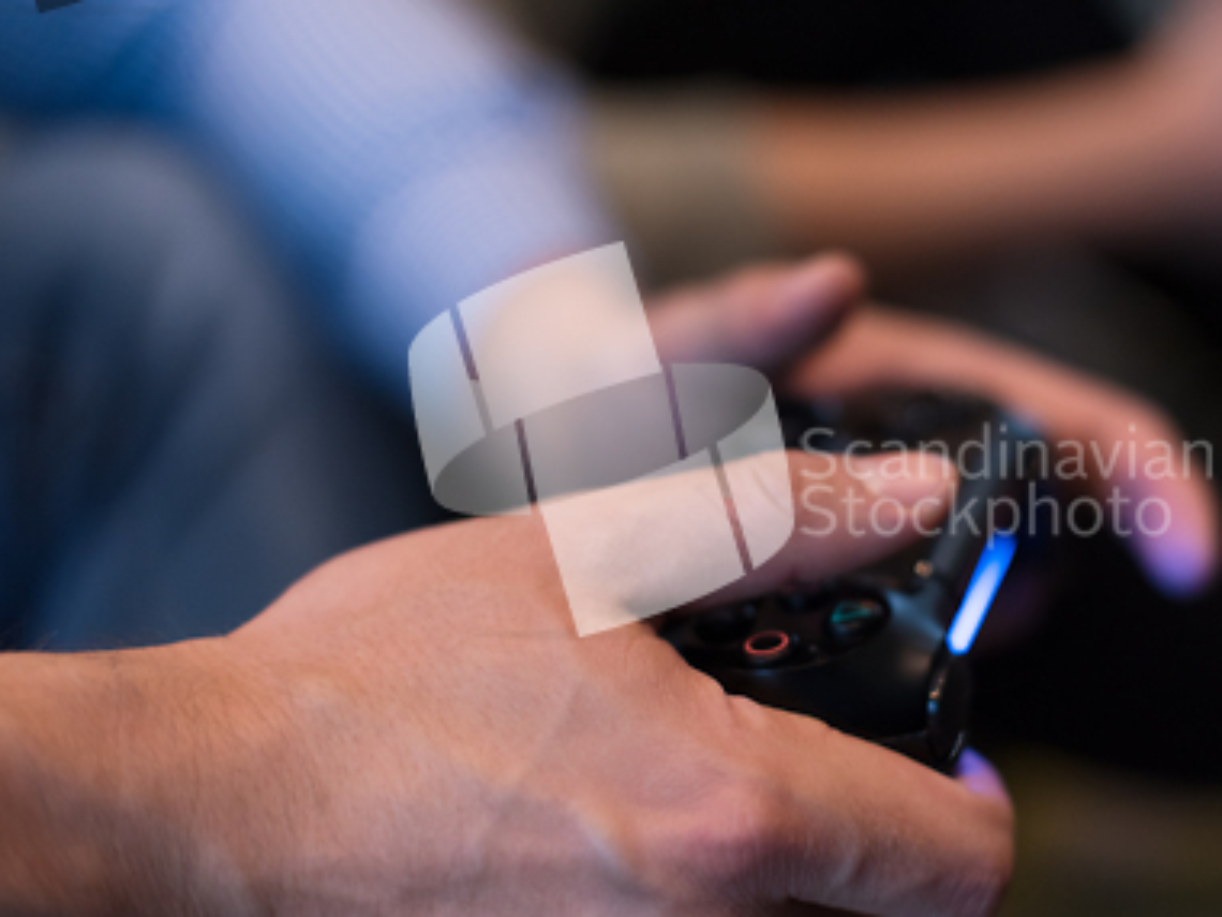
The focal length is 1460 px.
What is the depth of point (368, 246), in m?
0.445
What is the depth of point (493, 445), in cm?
33.0
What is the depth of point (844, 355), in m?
0.441
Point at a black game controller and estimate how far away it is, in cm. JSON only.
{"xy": [892, 603], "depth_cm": 31.3}
